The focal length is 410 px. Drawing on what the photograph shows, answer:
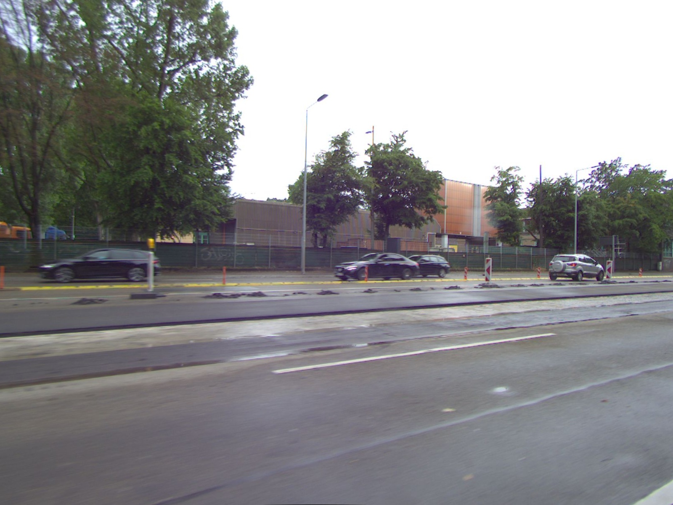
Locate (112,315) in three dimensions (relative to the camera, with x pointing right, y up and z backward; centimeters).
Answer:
(-442, -120, -797)

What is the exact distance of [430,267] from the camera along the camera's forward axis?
28.2 m

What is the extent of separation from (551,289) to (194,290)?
13.5 metres

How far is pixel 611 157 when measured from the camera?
5579 centimetres

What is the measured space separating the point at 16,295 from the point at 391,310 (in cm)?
959

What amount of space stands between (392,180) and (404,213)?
105 inches

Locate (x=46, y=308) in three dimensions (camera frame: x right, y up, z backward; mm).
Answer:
(-6014, -1106, -8286)

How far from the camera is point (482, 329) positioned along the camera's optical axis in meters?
8.04

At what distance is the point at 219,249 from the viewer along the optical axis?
2654cm

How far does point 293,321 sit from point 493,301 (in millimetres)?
7276

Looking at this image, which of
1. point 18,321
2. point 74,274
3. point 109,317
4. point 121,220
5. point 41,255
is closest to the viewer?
point 18,321

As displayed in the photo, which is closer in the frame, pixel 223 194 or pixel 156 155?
pixel 156 155

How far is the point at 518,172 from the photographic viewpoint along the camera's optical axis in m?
47.3

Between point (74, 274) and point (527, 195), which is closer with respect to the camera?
point (74, 274)

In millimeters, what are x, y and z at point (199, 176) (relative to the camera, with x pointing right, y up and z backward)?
(-8054, 4311, -23971)

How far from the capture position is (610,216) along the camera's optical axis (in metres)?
52.1

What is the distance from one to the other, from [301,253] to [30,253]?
14735 mm

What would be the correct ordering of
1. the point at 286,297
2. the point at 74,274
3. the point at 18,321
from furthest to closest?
the point at 74,274 → the point at 286,297 → the point at 18,321

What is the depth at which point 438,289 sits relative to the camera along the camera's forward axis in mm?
14604

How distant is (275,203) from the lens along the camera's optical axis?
166ft

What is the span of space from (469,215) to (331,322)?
65.5 m

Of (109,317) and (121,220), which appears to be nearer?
(109,317)

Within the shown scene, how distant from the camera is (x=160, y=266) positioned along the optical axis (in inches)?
720
